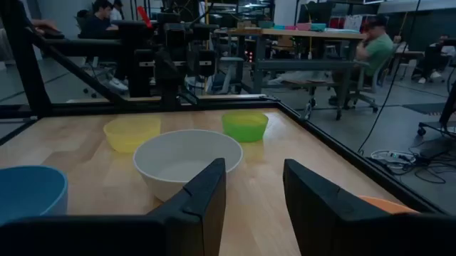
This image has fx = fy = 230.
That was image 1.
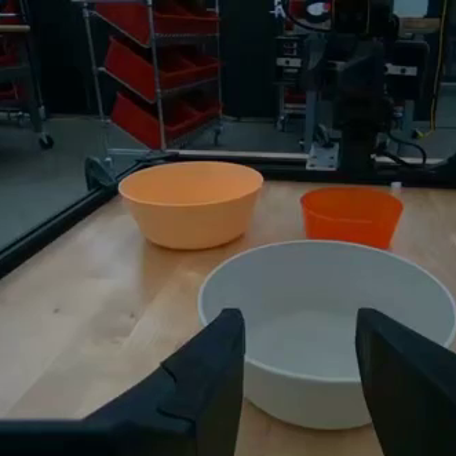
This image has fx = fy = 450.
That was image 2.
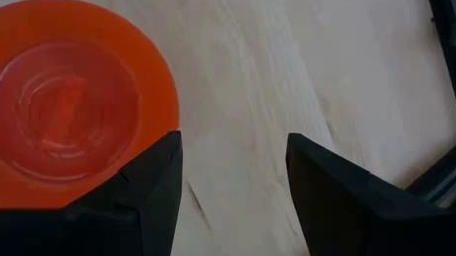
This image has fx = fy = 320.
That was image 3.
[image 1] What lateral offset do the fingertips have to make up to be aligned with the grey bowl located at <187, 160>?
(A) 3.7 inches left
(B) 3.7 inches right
(A)

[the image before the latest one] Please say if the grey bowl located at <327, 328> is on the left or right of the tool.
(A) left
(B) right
(B)

